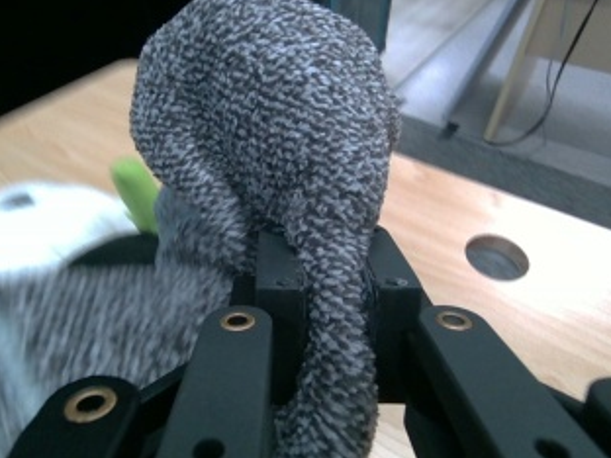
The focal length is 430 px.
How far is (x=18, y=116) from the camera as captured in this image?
49.8 cm

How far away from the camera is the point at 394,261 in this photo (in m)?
0.09

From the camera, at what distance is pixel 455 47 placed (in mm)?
2118

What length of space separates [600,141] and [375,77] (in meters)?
1.83

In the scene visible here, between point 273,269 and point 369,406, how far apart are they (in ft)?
0.10

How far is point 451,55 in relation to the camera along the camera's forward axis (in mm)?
2063

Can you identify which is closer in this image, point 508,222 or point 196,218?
point 196,218

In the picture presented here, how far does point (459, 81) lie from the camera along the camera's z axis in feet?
6.20

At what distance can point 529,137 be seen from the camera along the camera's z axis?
5.238 ft

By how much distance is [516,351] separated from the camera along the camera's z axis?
0.978 ft

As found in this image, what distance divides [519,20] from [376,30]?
0.55 metres

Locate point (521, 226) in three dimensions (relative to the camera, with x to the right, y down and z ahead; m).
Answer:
(0.190, -0.003, 0.382)

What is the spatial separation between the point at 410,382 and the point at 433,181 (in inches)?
14.57

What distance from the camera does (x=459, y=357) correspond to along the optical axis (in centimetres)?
6.4

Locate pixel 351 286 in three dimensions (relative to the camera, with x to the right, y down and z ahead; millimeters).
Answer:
(9, 11, 80)

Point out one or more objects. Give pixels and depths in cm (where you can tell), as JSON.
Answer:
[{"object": "blurred panda", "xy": [18, 224]}, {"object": "sock", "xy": [263, 120], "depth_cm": 8.7}]

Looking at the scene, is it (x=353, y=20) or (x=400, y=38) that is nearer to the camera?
(x=353, y=20)

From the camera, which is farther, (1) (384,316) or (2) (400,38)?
(2) (400,38)
